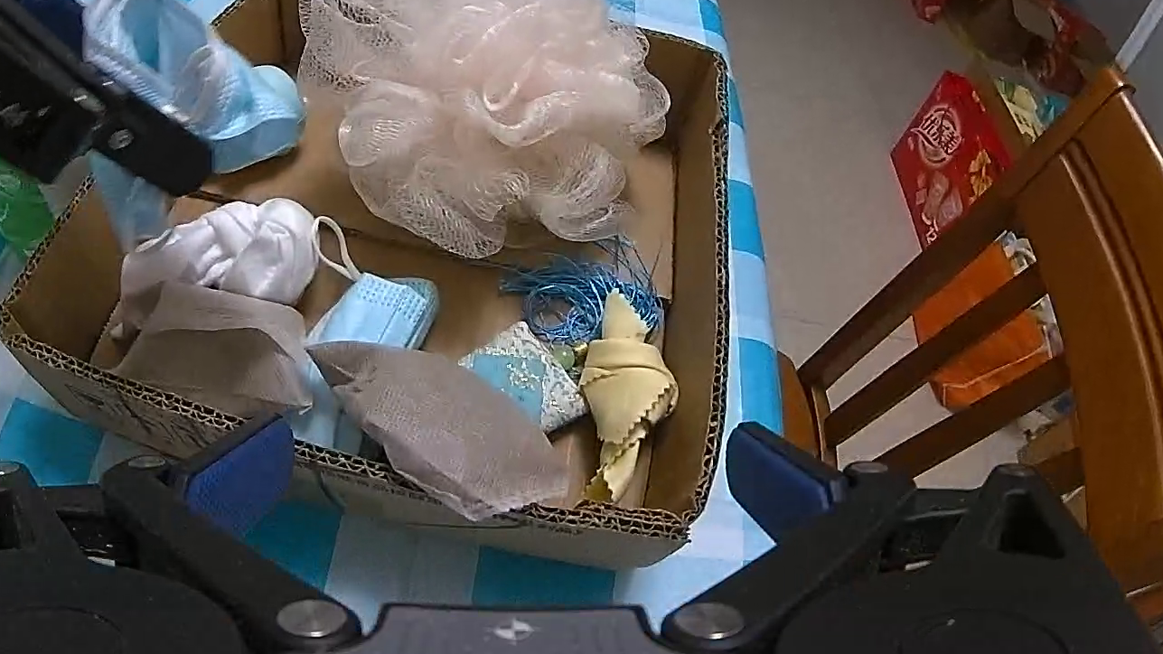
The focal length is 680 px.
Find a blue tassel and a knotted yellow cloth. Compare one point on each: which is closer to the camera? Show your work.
Blue tassel: pixel (572, 295), depth ≈ 28.8 cm
Knotted yellow cloth: pixel (626, 381), depth ≈ 24.5 cm
Depths: 24.5 < 28.8
Answer: knotted yellow cloth
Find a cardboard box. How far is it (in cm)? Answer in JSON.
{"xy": [704, 281], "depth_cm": 26.1}
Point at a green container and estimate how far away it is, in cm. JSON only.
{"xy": [7, 190], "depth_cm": 22.5}
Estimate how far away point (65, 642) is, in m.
0.044
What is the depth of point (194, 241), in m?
0.257
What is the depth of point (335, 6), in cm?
25.9
